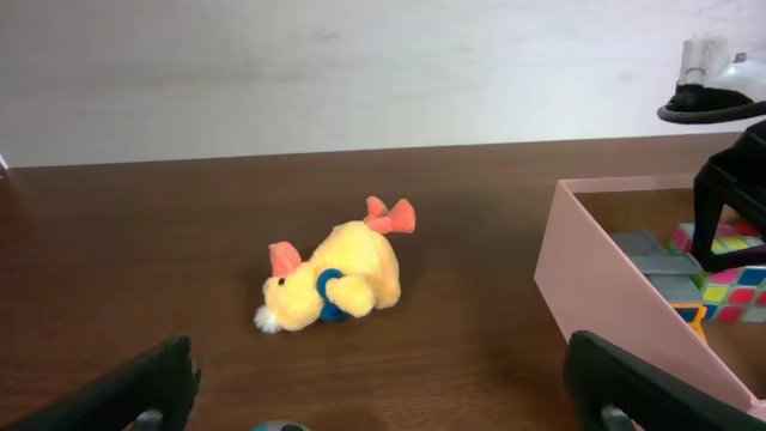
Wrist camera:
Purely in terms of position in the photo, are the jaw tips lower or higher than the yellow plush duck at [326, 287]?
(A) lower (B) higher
A
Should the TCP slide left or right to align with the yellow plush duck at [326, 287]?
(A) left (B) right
A
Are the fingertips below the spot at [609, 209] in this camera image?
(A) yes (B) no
A
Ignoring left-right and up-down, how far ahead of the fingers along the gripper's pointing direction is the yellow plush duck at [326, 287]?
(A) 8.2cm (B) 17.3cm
B
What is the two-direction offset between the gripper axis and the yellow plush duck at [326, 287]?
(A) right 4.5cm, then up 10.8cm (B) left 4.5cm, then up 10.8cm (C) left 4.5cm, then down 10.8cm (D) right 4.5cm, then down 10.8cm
C
